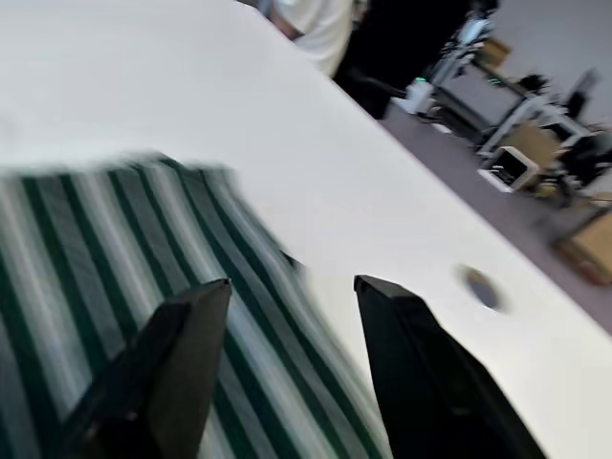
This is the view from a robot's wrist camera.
| pixel 48,369 range from camera | 13 centimeters. |
| disc pixel | 477,283 |
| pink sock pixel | Not visible. |
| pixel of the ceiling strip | Not in view. |
| pixel 118,174 z distance from camera | 21 centimeters. |
